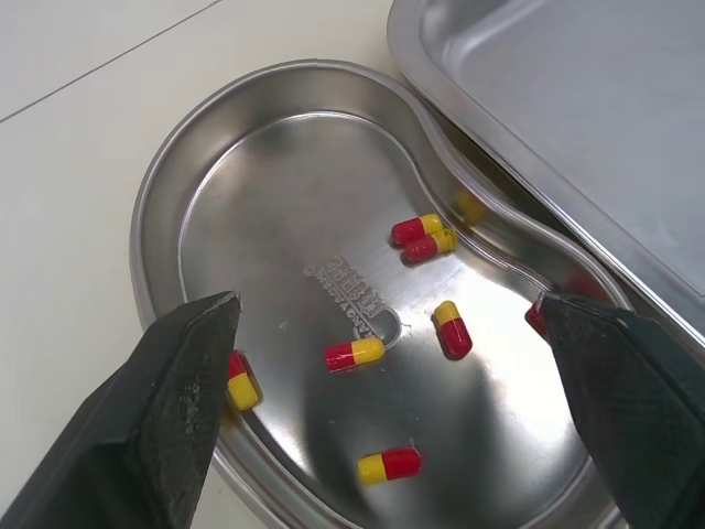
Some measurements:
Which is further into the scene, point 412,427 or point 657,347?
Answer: Point 412,427
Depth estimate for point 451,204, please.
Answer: 15.3 cm
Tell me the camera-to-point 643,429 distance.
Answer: 6.6 cm
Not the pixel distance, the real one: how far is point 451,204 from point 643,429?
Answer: 9.9 cm
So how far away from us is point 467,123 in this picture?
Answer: 14.8 cm
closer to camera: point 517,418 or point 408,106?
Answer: Point 517,418
